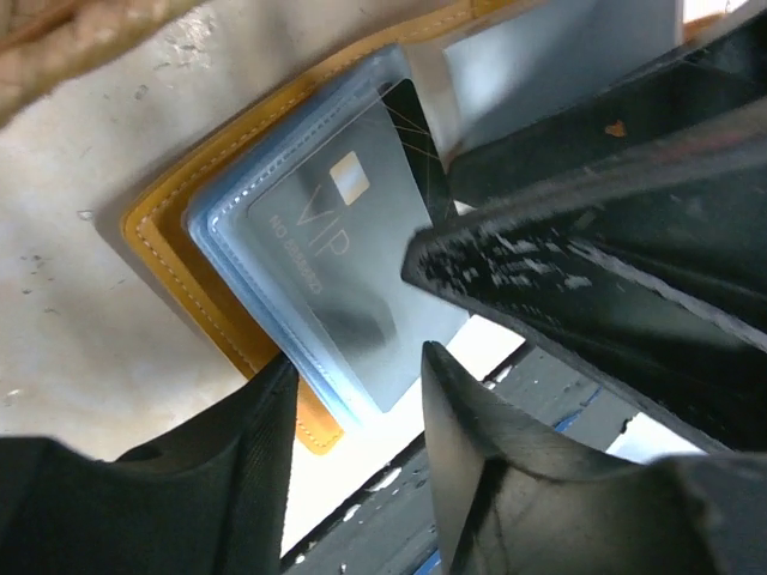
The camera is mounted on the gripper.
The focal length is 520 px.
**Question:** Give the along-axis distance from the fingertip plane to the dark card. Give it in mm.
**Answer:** 12

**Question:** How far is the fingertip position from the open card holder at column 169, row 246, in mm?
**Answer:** 61

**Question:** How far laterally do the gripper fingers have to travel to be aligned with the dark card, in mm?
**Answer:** left 3

